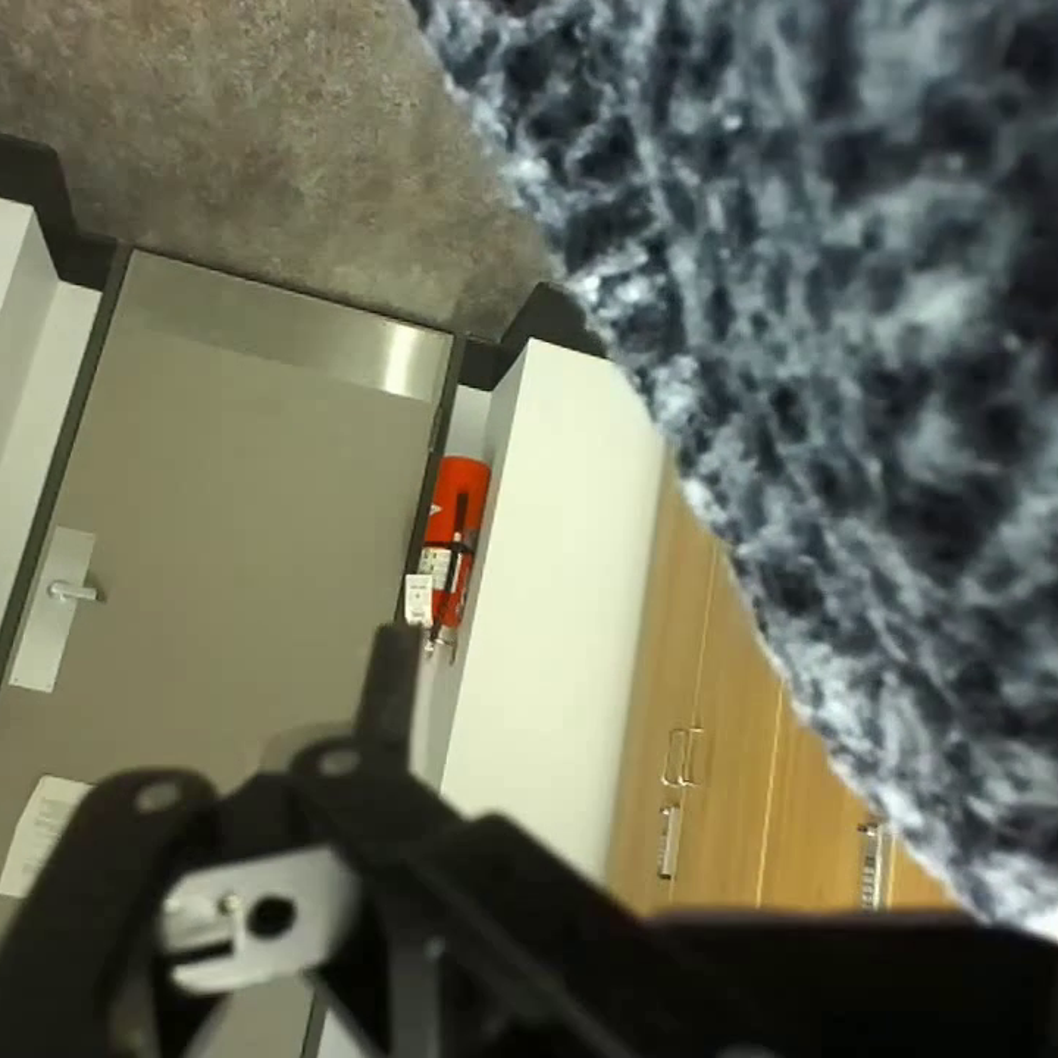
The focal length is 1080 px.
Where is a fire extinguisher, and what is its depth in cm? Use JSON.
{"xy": [459, 504], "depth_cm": 250.3}
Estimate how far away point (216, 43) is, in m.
1.98
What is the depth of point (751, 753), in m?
1.68
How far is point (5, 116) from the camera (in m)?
2.32
